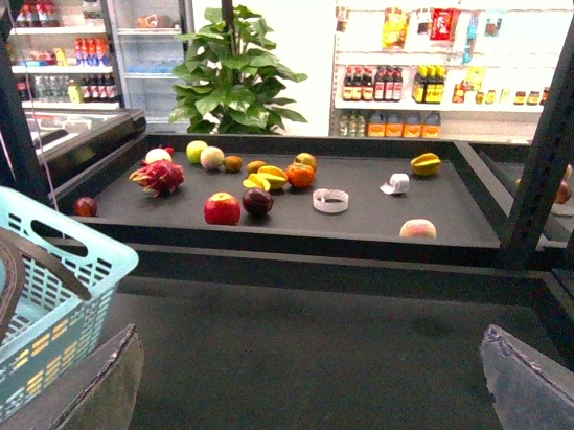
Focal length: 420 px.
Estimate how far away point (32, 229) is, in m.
0.679
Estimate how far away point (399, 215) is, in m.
1.115
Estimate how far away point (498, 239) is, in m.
0.994
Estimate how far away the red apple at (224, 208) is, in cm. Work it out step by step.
True size: about 9.3 cm
Edges: (204, 208), (239, 208)
Size in the image = 239 - 204 = 35 px
Depth = focal length * true size / size in the image = 420 * 9.3 / 35 = 111.6 cm
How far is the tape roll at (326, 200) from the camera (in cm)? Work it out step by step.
True size: about 10.0 cm
Edges: (313, 200), (348, 200)
Size in the image = 348 - 313 = 35 px
Depth = focal length * true size / size in the image = 420 * 10.0 / 35 = 120.0 cm
